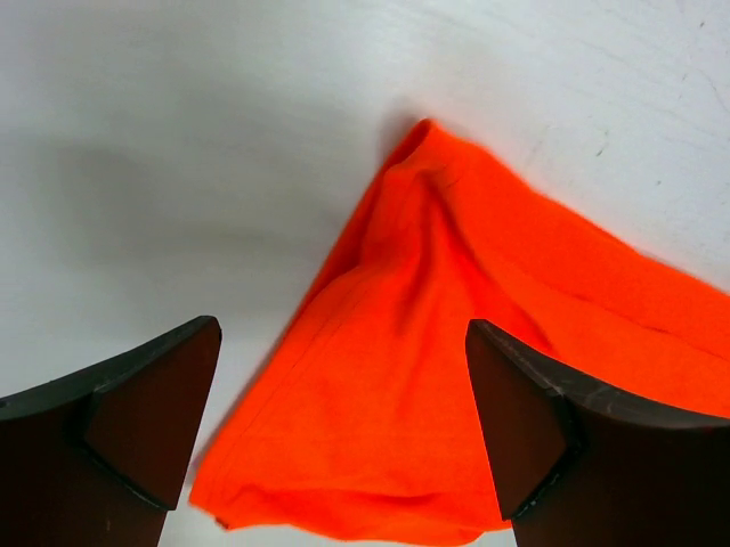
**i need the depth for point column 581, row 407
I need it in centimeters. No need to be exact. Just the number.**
8

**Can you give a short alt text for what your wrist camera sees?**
Bright orange-red cloth between dark gripper fingers

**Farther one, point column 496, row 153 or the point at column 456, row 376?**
point at column 456, row 376

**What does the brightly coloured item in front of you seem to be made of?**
Soft fabric

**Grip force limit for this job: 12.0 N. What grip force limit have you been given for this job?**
12.0 N

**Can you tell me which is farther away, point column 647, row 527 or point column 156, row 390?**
point column 156, row 390

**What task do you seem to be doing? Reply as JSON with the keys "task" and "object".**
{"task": "handling or folding", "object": "orange-red cloth"}

